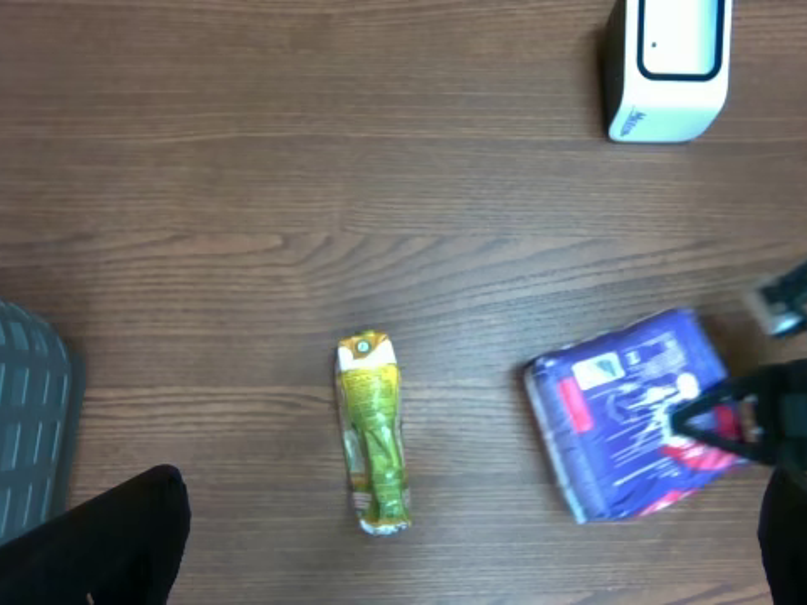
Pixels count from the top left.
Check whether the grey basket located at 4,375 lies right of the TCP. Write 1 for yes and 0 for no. 0
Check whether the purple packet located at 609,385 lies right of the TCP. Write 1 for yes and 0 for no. 1
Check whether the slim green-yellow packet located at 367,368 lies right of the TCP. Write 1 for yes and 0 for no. 0
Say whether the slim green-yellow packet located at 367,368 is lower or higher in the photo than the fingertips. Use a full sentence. In the photo, the slim green-yellow packet located at 367,368 appears higher than the fingertips.
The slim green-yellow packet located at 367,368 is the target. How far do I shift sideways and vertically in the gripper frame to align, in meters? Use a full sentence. The sideways and vertical offset from the gripper's axis to the slim green-yellow packet located at 367,368 is 0.068m to the left and 0.134m down.
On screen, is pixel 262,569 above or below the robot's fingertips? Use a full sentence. Pixel 262,569 appears below the robot's fingertips in the camera image.
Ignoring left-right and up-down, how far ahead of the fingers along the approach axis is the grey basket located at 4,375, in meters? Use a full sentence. In the pointing direction, the distance still to close between the jaws and the grey basket located at 4,375 is 0.191m.
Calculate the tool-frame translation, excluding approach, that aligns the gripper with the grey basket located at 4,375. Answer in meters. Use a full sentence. In the gripper frame, pointing the fingers straight at the grey basket located at 4,375 calls for a shift of 0.267m to the left and 0.102m down.
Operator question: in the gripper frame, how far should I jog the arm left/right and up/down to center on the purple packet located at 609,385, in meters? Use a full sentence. Aligning the claw with the purple packet located at 609,385 in the end effector's frame takes 0.102m to the right and 0.151m down.
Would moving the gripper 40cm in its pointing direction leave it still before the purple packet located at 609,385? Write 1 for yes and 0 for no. 0
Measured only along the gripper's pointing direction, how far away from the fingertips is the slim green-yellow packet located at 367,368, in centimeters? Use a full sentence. Along the gripper's pointing direction, the slim green-yellow packet located at 367,368 lies ahead of the fingertips by 24.9cm.
